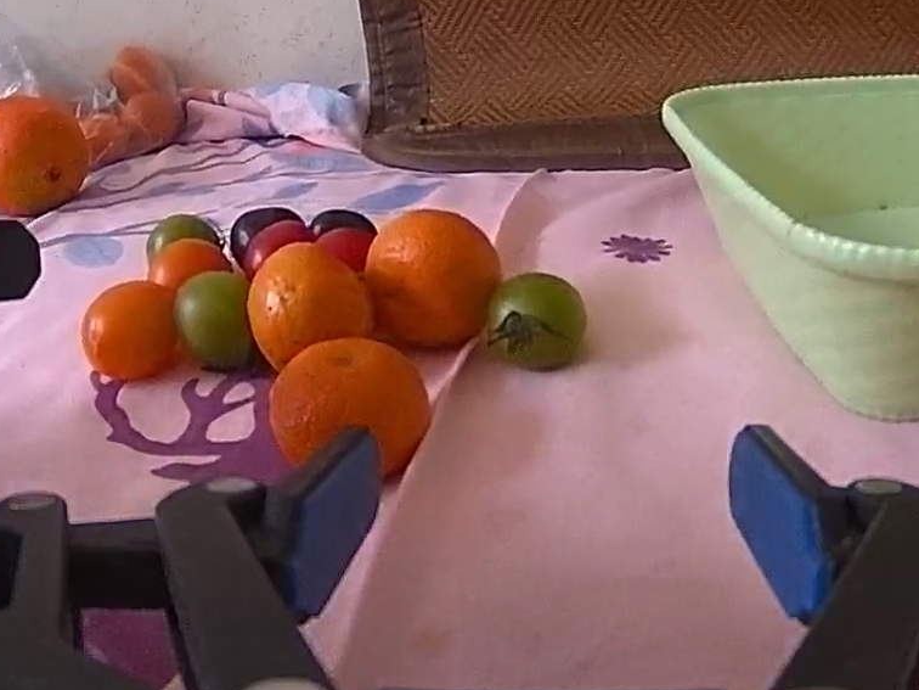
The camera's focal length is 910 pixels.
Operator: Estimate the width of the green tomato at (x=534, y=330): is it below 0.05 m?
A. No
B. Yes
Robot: B. Yes
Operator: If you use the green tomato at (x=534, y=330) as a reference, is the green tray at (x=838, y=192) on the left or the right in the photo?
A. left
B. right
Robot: B. right
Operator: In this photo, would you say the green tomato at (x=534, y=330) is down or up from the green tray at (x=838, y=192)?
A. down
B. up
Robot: A. down
